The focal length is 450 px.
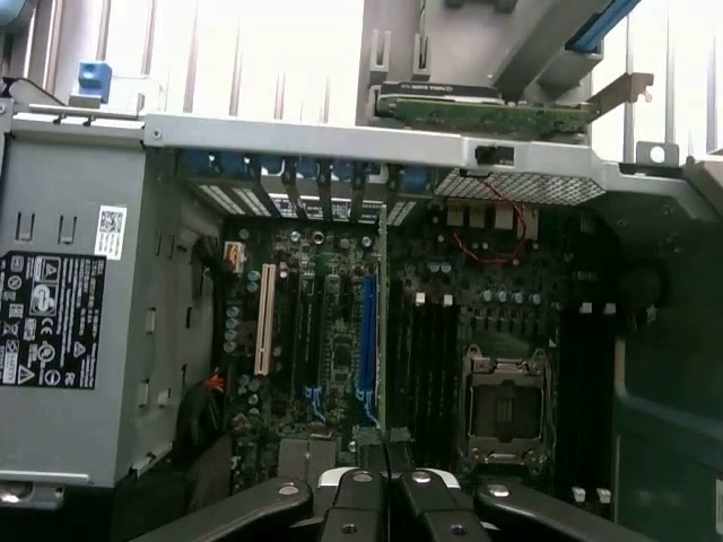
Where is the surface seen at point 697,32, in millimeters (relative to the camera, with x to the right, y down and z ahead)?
(318, -231, 416)

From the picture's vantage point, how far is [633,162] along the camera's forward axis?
0.244 metres

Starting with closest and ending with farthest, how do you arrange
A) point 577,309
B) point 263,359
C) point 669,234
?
point 669,234, point 263,359, point 577,309

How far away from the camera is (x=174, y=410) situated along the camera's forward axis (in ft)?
0.916

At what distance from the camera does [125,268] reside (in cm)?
21.5

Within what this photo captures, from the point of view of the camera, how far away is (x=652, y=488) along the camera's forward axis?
31.6cm

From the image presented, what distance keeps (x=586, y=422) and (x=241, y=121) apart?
0.346m

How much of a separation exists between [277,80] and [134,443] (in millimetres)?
310

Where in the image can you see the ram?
(383, 328)

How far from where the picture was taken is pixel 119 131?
214 mm

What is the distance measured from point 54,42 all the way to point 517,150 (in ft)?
1.328

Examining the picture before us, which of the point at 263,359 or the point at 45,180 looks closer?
the point at 45,180

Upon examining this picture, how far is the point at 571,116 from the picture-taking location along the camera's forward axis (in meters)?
0.324

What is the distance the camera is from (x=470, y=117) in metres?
0.335

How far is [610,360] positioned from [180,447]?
0.336 metres

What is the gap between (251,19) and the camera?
39.5 cm

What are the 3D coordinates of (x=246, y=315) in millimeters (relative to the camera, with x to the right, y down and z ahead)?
(-91, 32, 358)

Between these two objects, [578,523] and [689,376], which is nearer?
[578,523]
